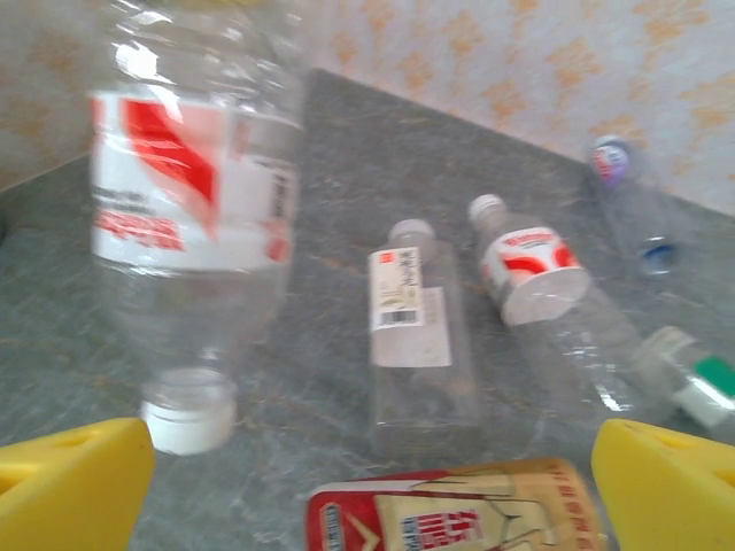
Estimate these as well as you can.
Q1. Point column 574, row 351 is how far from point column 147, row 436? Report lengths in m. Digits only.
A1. 0.259

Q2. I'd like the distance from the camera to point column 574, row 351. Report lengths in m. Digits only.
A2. 0.283

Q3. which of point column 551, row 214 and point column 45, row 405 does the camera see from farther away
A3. point column 551, row 214

